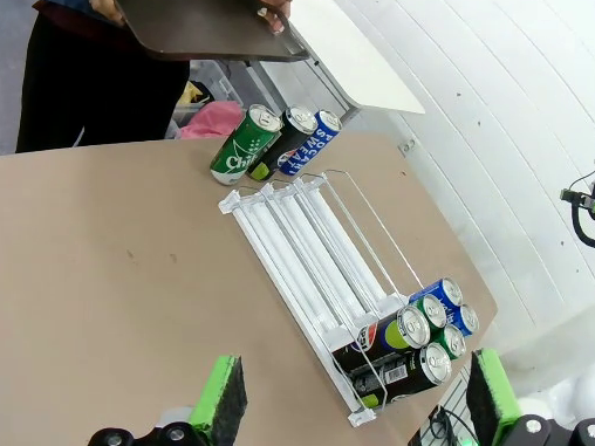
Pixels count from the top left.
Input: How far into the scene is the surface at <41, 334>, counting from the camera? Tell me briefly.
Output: Roughly 0.37 metres from the viewpoint.
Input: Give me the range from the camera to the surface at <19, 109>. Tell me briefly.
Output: 1.46 metres.
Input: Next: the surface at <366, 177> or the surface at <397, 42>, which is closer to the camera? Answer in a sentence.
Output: The surface at <366, 177> sits closer.
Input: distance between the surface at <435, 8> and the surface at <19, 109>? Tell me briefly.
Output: Best guess: 2.00 metres.
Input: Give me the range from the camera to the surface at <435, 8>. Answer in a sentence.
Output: That's 1.90 metres.
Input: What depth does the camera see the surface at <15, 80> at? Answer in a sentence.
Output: That's 1.51 metres.
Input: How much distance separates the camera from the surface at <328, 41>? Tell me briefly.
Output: Close to 1.39 metres.
